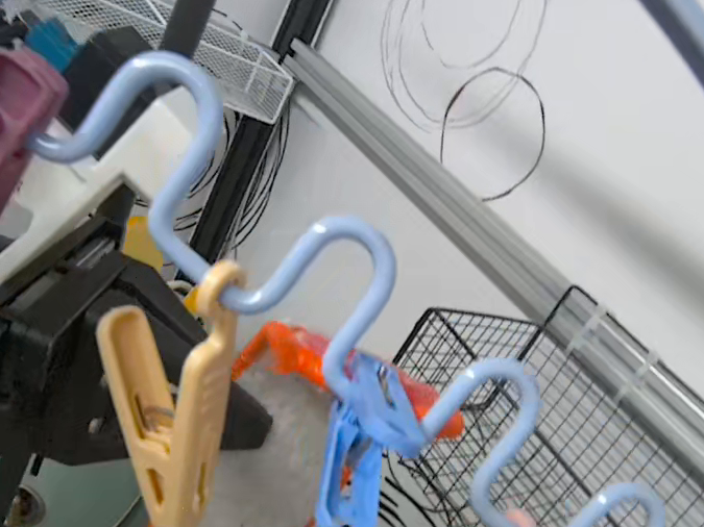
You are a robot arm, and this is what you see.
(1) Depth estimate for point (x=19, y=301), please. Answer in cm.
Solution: Roughly 23.9 cm.
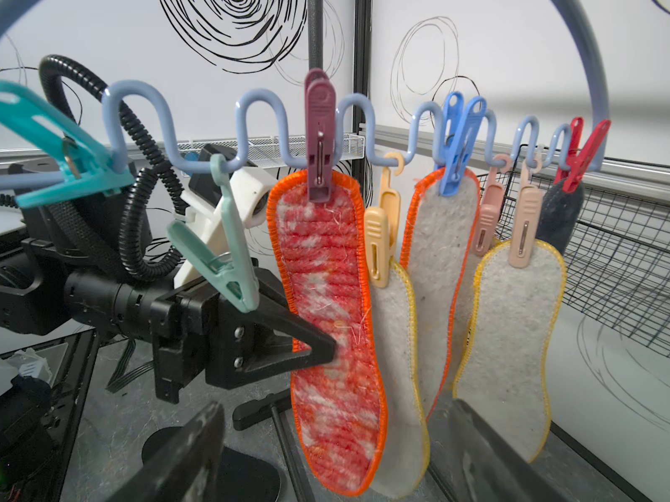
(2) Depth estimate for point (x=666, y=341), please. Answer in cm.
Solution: Roughly 38.2 cm.
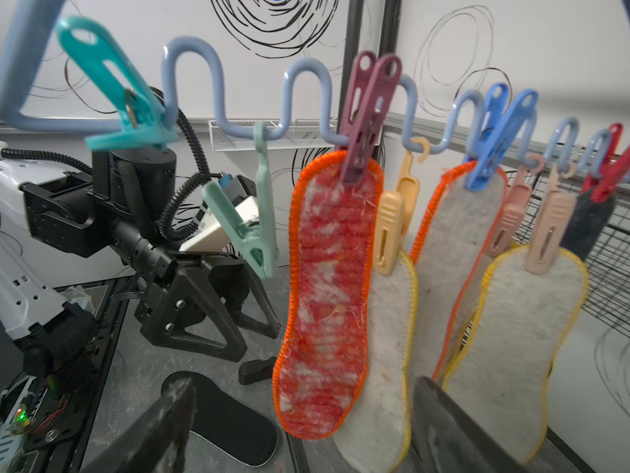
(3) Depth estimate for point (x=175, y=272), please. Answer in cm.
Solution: Roughly 22.6 cm.
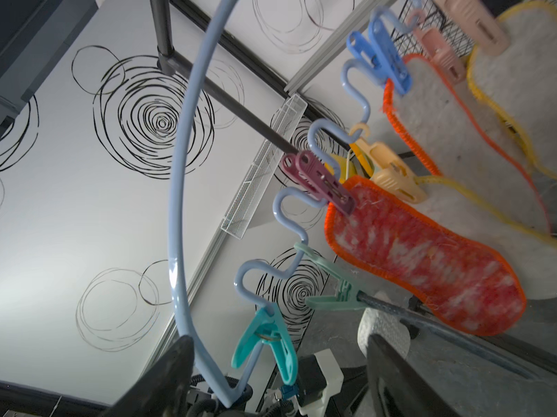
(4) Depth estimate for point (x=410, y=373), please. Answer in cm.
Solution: Roughly 7.1 cm.
